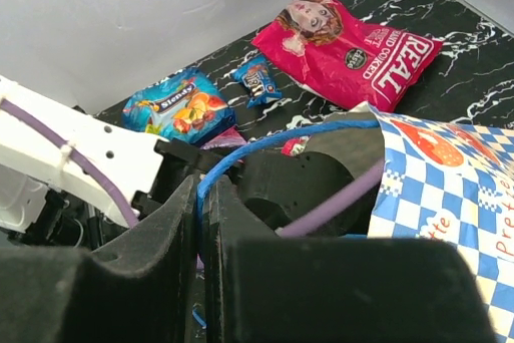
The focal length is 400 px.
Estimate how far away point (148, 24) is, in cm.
74.4
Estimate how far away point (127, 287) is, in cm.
4.6
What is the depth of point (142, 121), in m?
0.650
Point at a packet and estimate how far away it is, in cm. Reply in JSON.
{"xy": [252, 73], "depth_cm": 68.1}
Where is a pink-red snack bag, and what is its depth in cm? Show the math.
Pixel: (351, 60)
Endpoints: (270, 24), (413, 83)
Apparent size = sqrt((413 - 270)^2 + (83 - 24)^2) = 155 px
Real size: about 22.6 cm
Depth = focal length * real size / apparent size = 400 * 22.6 / 155 = 58.3 cm
